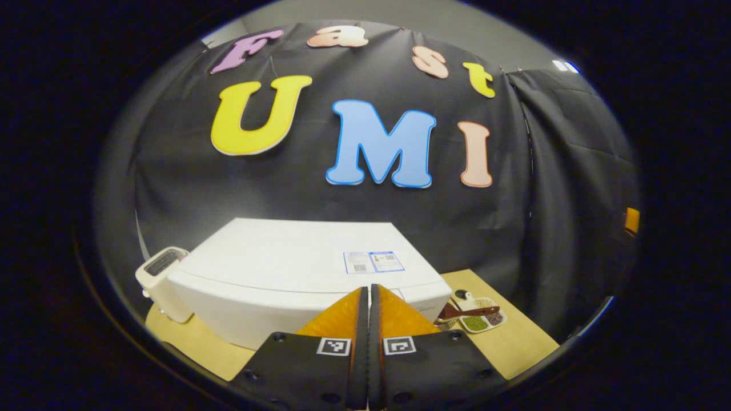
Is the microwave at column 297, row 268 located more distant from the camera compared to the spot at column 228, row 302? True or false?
True.
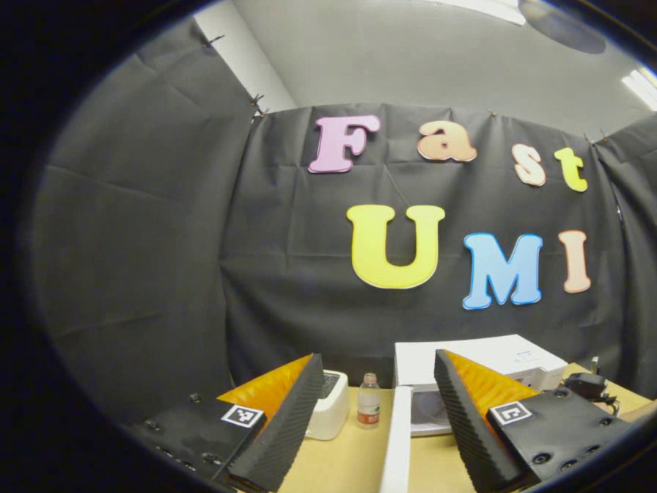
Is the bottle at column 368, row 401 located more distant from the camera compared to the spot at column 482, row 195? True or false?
False.
